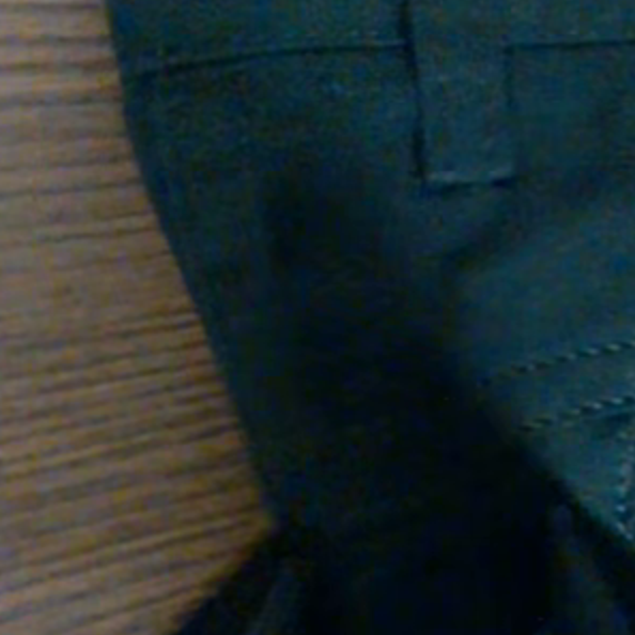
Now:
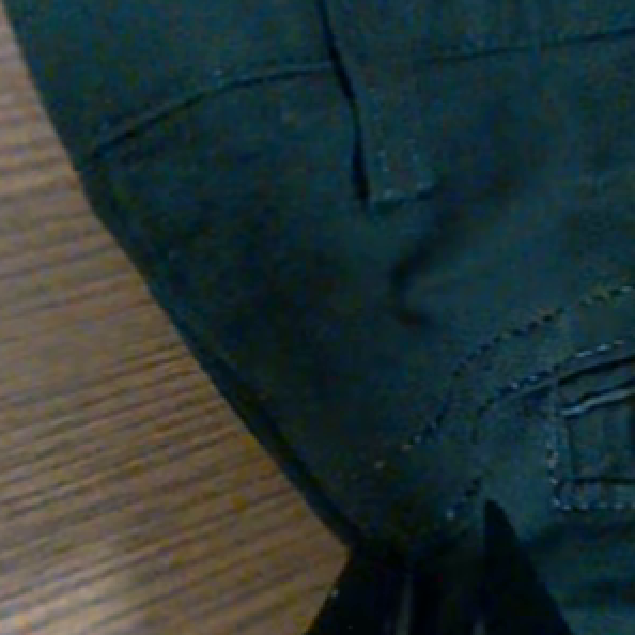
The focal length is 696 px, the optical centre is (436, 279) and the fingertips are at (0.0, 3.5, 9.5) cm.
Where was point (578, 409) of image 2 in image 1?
out of view
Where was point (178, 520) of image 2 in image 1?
[183, 511]
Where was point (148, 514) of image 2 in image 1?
[149, 500]
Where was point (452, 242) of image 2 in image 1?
[522, 238]
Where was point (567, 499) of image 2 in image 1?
[633, 528]
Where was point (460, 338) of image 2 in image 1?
[524, 344]
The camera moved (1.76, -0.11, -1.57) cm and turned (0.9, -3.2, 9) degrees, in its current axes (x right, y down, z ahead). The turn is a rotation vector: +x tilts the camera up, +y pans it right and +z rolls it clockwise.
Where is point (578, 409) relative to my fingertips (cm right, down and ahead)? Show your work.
Match in image 1: out of view, so can't triangulate
Estimated depth ≈ 13.0 cm
Right of the camera = (x - centre x) · depth / focal length = (578 - 436) · 13.0 / 696 = 2.7 cm
Down from the camera = (y - centre y) · depth / focal length = (409 - 279) · 13.0 / 696 = 2.4 cm
From the fingertips = (right, down, depth) - fingertips = (2.7, 2.4, 13.0) - (0.0, 3.5, 9.5) = (2.7, -1.1, 3.5) cm
Between the fingers? no
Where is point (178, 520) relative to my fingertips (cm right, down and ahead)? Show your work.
Match in image 1: (183, 511)
Lens distortion: small
With the camera's turn undone = (183, 511) rotated by (-0.9, 3.2, -9) degrees = (264, 552)
Shift in x = 264 - 178 = 86 px
Pixels from centre = 264 - 436 = -172 px
Depth = (focal length · move right - pixels from centre · move ahead) / shift = (696 · 1.76 - (-172) · (-1.57)) / 86 = (1224.96 - 270.04) / 86 = 954.92 / 86 = 11.1 cm
Right of the camera = (x - centre x) · depth / focal length = (178 - 436) · 11.1 / 696 = -4.1 cm
Down from the camera = (y - centre y) · depth / focal length = (520 - 279) · 11.1 / 696 = 3.8 cm
From the fingertips = (right, down, depth) - fingertips = (-4.1, 3.8, 11.1) - (0.0, 3.5, 9.5) = (-4.1, 0.3, 1.6) cm
Between the fingers? maybe
